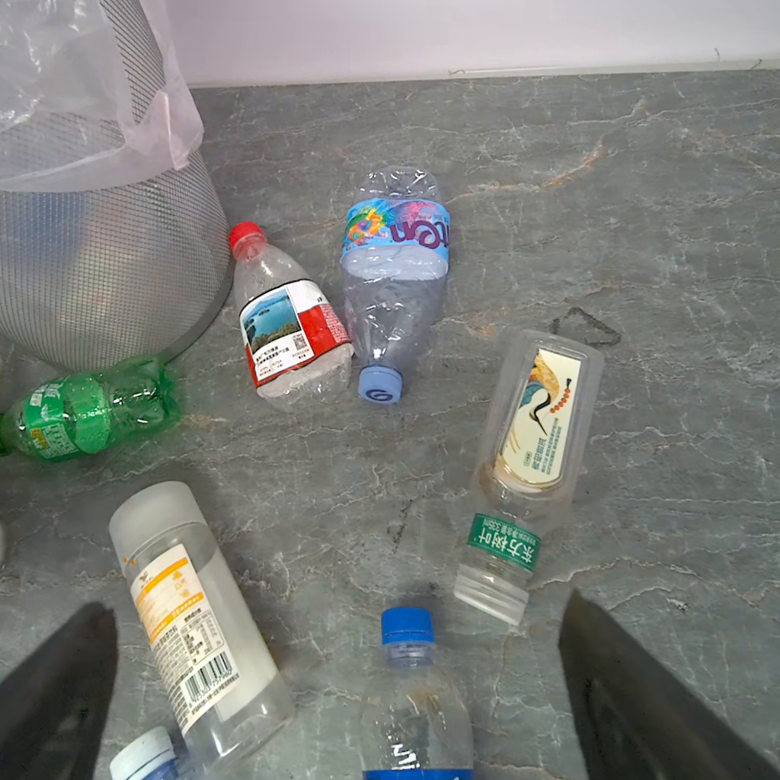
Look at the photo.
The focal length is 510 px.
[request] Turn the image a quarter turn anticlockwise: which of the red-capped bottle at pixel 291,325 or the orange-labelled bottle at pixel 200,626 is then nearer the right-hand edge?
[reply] the orange-labelled bottle
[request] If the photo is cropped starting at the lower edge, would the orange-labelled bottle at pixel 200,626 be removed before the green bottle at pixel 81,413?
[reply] yes
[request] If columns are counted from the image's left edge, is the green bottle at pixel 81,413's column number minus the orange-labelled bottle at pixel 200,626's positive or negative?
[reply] negative
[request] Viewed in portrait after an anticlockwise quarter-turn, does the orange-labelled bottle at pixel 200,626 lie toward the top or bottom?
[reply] bottom
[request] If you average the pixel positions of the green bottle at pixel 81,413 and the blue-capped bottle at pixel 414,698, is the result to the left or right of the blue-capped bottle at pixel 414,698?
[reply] left
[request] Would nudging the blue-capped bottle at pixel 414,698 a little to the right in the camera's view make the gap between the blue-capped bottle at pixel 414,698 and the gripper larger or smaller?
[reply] larger
